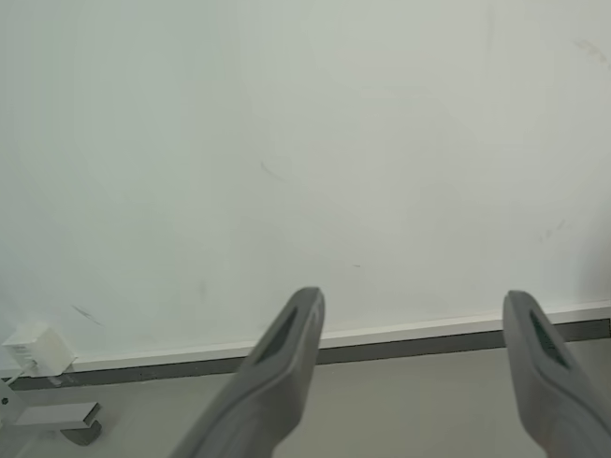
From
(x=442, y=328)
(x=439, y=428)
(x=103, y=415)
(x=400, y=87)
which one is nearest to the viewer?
(x=400, y=87)

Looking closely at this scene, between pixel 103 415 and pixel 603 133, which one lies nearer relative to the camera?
pixel 603 133

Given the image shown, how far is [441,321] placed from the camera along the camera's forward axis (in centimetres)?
69.9

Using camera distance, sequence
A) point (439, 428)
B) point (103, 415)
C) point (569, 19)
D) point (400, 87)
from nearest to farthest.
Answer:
point (569, 19), point (400, 87), point (439, 428), point (103, 415)

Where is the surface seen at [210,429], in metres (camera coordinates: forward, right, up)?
(0.076, -0.015, -0.032)

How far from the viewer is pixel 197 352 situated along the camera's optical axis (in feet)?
2.949

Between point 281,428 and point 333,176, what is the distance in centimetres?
56.0

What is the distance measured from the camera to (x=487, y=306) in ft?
2.165

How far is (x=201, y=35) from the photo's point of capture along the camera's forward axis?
598mm

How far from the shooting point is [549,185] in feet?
1.767

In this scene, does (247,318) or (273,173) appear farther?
(247,318)

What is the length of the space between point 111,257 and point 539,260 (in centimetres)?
68.3

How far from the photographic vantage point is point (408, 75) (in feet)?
1.760

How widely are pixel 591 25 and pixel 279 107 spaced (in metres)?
0.374

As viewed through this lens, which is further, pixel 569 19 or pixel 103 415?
pixel 103 415

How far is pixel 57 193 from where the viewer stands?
2.628 ft

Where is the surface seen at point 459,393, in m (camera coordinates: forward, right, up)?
(0.648, 0.229, -0.250)

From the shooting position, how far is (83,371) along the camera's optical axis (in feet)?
3.338

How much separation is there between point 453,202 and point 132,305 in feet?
1.979

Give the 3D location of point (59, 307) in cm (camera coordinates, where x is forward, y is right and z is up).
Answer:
(95.2, -44.6, -14.8)

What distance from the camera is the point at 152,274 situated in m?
0.834

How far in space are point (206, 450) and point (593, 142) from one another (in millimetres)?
570

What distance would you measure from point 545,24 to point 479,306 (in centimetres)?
39.5
